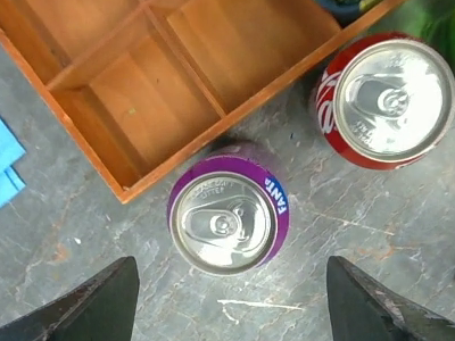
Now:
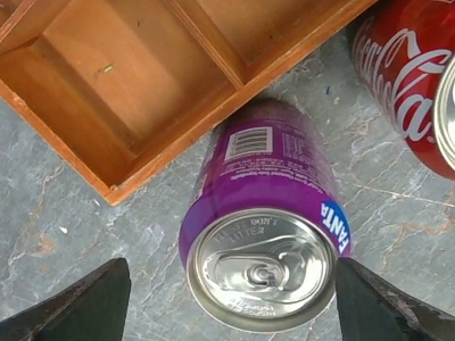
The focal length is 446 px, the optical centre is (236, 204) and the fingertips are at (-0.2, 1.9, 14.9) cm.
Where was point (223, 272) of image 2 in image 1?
[195, 223]
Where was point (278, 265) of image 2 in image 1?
[234, 217]
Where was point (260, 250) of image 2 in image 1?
[221, 206]
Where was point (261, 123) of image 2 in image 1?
[237, 148]
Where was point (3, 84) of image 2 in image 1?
[59, 107]
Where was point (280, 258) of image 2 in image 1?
[235, 213]
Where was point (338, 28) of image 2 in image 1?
[290, 80]
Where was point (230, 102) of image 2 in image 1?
[216, 127]
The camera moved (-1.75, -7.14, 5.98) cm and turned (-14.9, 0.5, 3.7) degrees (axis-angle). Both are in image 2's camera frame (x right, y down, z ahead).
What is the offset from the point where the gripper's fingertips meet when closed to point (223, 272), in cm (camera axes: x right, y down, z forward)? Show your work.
In image 1: (195, 223)
Lens distortion: small
With the camera's turn undone = (195, 223) rotated by (14.9, -0.5, -3.7) degrees = (188, 108)
Shift in y = 108 - 272 = -164 px
Pixels from centre = 108 - 204 = -96 px
Depth = (focal length * move down - pixels from centre * move ahead) / shift = (446 * (-7.14) - (-96) * 5.98) / (-164) = (-3184.44 - (-574.08)) / (-164) = -2610.36 / (-164) = 15.9 cm
Right of the camera = (x - centre x) * depth / focal length = (223 - 236) * 15.9 / 446 = -0.5 cm
Down from the camera = (y - centre y) * depth / focal length = (272 - 204) * 15.9 / 446 = 2.4 cm
Offset = (right, down, depth) - fingertips = (-0.5, 2.4, 15.9) - (-0.2, 1.9, 14.9) = (-0.3, 0.5, 1.0) cm
Would closing now pinch that exact spot? maybe
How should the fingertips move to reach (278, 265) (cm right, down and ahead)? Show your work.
In image 1: (234, 217)
Lens distortion: small
With the camera's turn undone = (234, 217) rotated by (14.9, -0.5, -3.7) degrees = (227, 99)
Shift in y = 99 - 265 = -166 px
Pixels from centre = 99 - 204 = -105 px
Depth = (focal length * move down - pixels from centre * move ahead) / shift = (446 * (-7.14) - (-105) * 5.98) / (-166) = (-3184.44 - (-627.9)) / (-166) = -2556.54 / (-166) = 15.4 cm
Right of the camera = (x - centre x) * depth / focal length = (278 - 236) * 15.4 / 446 = 1.5 cm
Down from the camera = (y - centre y) * depth / focal length = (265 - 204) * 15.4 / 446 = 2.1 cm
Offset = (right, down, depth) - fingertips = (1.5, 2.1, 15.4) - (-0.2, 1.9, 14.9) = (1.7, 0.2, 0.5) cm
Would closing now pinch that exact spot? yes
